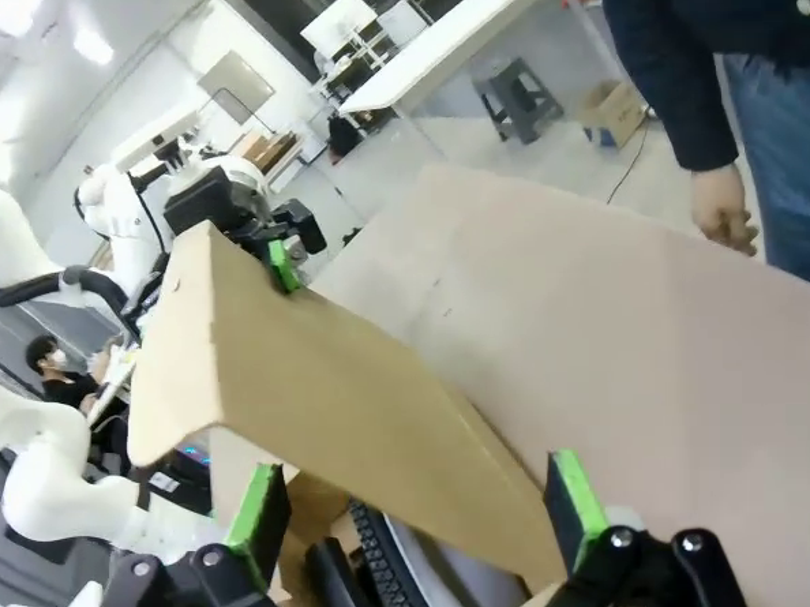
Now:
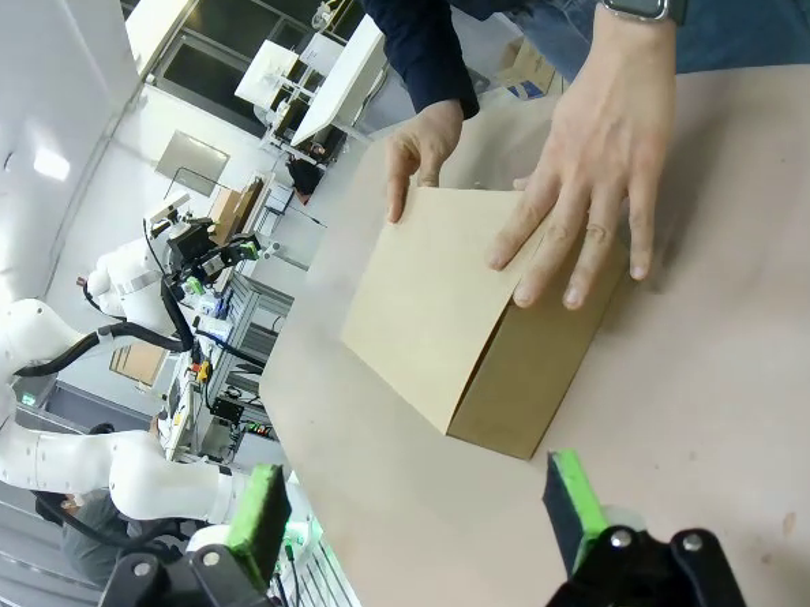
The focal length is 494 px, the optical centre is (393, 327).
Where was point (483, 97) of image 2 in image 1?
[552, 126]
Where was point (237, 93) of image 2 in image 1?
[304, 33]
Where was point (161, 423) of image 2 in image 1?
[116, 350]
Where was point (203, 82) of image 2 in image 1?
[274, 11]
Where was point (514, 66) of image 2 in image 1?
[599, 108]
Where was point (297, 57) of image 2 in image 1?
[375, 17]
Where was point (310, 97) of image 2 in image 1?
[374, 61]
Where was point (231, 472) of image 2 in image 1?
[149, 503]
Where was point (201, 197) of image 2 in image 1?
[232, 122]
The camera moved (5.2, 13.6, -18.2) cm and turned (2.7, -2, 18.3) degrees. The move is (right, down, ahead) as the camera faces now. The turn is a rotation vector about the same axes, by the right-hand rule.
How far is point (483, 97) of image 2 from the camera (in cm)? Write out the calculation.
Match in image 1: (552, 126)
Lens distortion: too large to triangulate
Estimated depth ≈ 253.1 cm
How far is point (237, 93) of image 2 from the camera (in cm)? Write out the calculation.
Match in image 1: (304, 33)
Lens distortion: too large to triangulate
Estimated depth ≈ 422.8 cm
